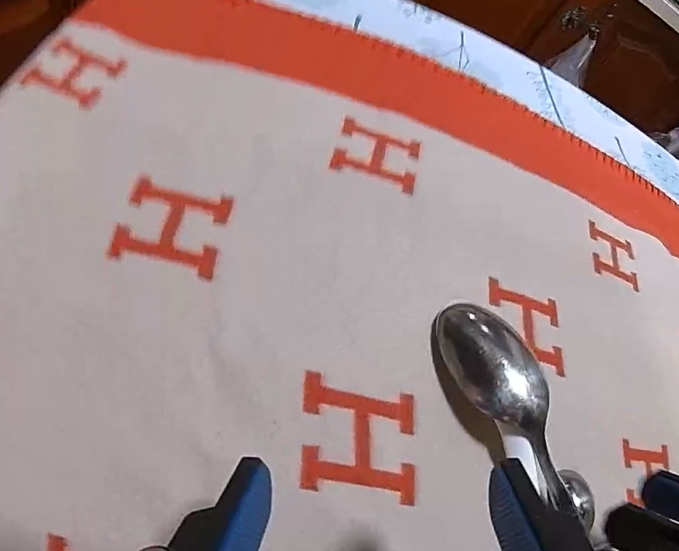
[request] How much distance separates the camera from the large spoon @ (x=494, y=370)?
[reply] roughly 184 millimetres
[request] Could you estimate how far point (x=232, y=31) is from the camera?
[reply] roughly 268 millimetres
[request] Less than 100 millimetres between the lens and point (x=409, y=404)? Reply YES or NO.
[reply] NO
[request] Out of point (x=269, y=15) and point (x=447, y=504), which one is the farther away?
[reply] point (x=269, y=15)
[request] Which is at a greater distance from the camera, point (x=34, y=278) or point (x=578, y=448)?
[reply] point (x=578, y=448)
